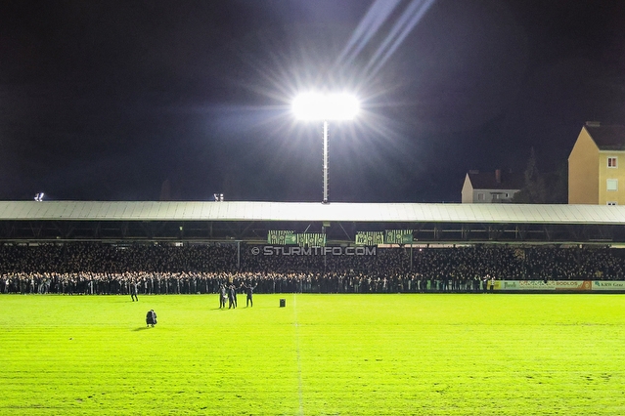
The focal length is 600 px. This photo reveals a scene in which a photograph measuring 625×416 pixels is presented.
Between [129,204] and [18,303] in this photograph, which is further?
[129,204]

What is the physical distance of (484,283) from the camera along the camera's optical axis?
134ft

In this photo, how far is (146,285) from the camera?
123ft

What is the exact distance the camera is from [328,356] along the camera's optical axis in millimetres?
14968

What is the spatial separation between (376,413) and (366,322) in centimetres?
1244

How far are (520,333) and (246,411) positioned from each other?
40.5ft

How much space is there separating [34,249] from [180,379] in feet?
118

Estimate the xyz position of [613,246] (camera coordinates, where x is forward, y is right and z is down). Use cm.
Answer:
(4668, 2343, 305)

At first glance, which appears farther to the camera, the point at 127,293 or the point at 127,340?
the point at 127,293

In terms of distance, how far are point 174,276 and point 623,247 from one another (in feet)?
113

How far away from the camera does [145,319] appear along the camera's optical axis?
75.1 feet

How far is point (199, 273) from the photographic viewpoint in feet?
126

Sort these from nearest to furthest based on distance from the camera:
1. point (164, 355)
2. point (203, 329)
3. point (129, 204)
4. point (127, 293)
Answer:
point (164, 355), point (203, 329), point (127, 293), point (129, 204)

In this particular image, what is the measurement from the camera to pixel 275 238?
142 ft

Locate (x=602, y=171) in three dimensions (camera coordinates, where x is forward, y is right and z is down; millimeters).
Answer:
(59326, 28356, -3516)

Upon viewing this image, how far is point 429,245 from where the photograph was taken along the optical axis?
4927cm

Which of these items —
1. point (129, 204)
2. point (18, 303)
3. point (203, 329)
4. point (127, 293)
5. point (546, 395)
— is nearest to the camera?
point (546, 395)

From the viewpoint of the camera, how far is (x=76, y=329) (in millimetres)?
19930

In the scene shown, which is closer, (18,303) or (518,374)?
(518,374)

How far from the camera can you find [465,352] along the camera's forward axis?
51.7ft

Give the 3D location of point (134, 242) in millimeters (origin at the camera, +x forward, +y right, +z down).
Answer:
(44576, -13167, 2617)

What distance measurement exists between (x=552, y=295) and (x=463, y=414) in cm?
3134

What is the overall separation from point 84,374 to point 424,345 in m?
9.06
